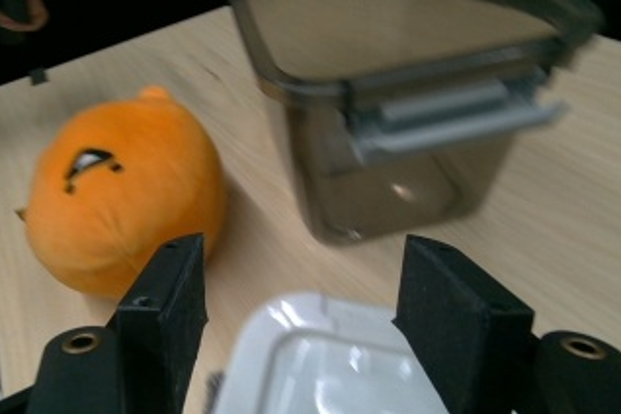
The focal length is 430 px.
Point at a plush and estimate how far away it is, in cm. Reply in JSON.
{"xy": [127, 184], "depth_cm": 22.0}
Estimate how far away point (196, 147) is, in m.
0.251
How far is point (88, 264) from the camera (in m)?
0.220
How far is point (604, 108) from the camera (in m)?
0.350
